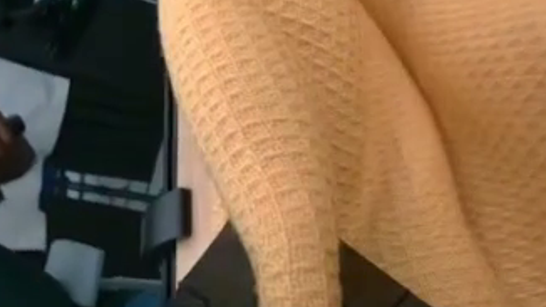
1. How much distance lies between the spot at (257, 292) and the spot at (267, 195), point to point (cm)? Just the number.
1.4
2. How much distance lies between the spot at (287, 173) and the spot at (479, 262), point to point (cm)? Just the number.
4.8
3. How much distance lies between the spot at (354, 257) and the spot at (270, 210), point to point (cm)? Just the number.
1.8
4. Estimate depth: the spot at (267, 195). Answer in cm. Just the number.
7.9
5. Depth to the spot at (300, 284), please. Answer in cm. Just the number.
7.4
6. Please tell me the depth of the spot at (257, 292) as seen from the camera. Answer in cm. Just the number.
7.4
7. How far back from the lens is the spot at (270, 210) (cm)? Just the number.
7.8
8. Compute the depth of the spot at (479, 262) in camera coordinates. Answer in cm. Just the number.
10.6
